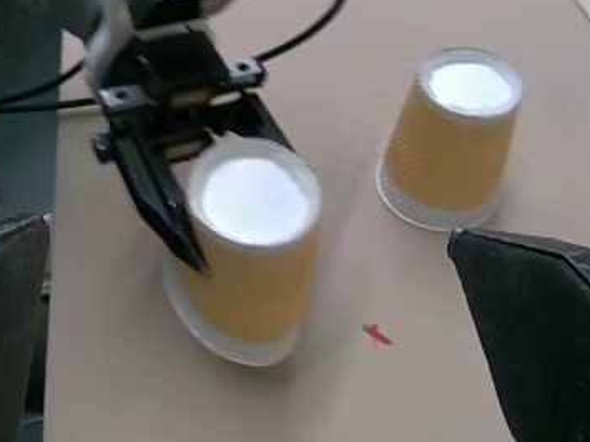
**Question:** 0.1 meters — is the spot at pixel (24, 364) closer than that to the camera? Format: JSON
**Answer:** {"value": true}

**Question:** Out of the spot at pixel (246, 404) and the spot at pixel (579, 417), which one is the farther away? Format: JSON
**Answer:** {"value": "spot at pixel (246, 404)"}

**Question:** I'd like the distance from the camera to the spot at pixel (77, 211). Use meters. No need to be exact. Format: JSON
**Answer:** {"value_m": 0.38}

